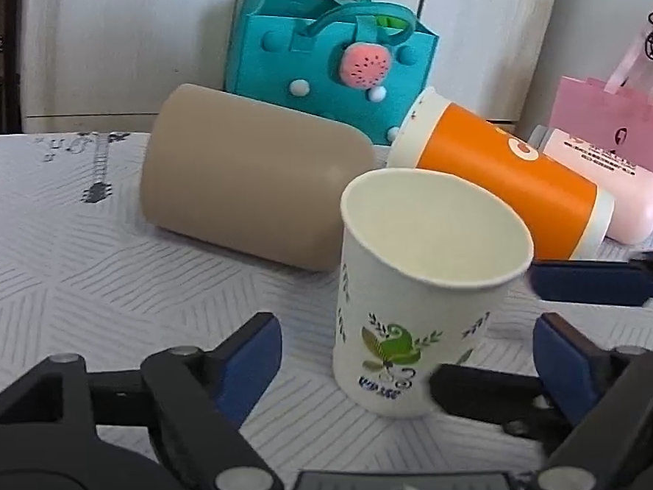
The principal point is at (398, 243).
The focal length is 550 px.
Input: in camera coordinates (x right, y down, z forward), what is the position of the beige cylinder? use inches.
Output: -2.7, -0.3, 9.4
Input: Locate the paper cup in 3D relative to the camera. Output x, y, z in inches, where the axes are x right, y down, z forward.
Output: 0.2, 1.4, 6.5
